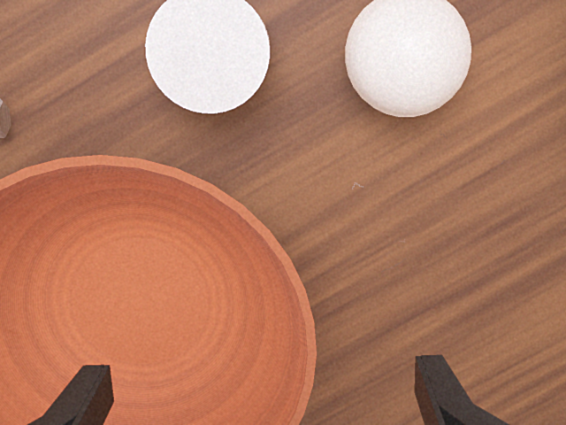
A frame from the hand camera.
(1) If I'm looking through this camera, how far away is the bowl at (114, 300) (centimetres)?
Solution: ~27.1 centimetres
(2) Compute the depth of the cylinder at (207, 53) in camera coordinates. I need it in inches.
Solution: ~8.6 inches
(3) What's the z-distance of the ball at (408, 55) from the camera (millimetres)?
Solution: ~210 millimetres
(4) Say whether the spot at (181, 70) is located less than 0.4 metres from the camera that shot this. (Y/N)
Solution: Y
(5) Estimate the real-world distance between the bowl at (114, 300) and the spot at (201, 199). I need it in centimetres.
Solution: ~6.4 centimetres
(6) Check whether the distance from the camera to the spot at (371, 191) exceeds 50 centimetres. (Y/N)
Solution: N
